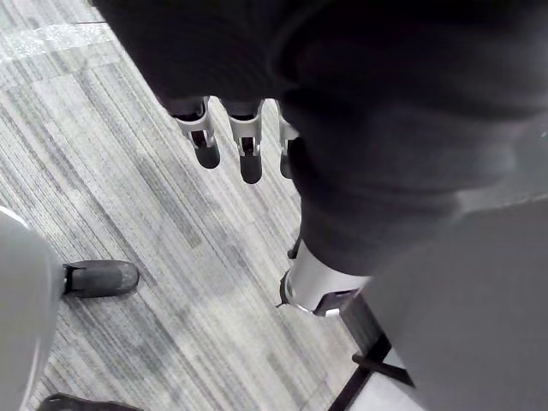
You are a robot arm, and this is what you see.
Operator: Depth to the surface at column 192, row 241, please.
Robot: Approx. 61 cm.
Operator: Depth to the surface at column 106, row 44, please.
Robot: Approx. 58 cm.
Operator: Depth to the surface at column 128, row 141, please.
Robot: Approx. 57 cm.
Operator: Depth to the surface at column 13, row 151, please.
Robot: Approx. 48 cm.
